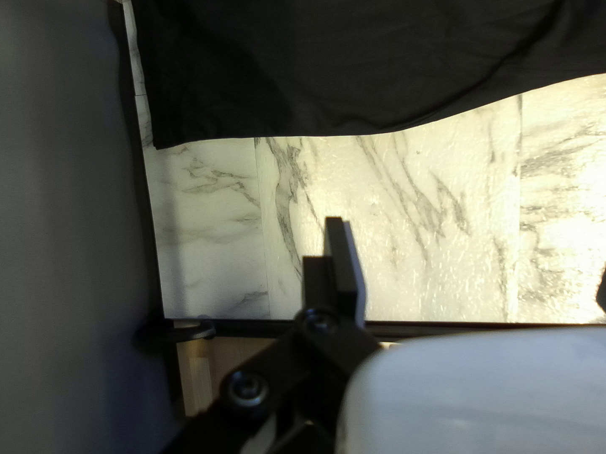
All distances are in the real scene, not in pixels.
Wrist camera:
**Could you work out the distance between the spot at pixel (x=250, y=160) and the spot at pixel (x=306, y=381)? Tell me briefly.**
Somewhere around 49.8 centimeters.

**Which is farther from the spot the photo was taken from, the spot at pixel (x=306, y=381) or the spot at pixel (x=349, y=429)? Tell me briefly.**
My answer is the spot at pixel (x=306, y=381).

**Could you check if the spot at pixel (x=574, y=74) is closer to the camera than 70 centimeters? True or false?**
True.

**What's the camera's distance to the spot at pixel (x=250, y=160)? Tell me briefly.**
Estimated at 57.6 centimeters.

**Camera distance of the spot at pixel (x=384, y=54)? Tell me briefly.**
52.4 centimeters, roughly.

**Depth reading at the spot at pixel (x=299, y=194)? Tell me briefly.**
Close to 57.2 centimeters.

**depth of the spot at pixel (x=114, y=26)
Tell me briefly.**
The camera is 58.3 centimeters from the spot at pixel (x=114, y=26).

